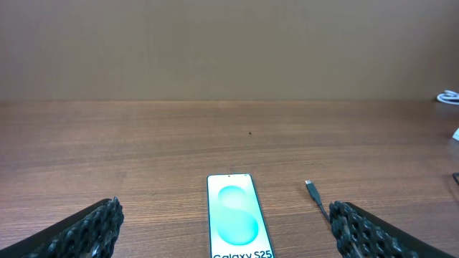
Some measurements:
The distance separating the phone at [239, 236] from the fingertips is 19 centimeters.
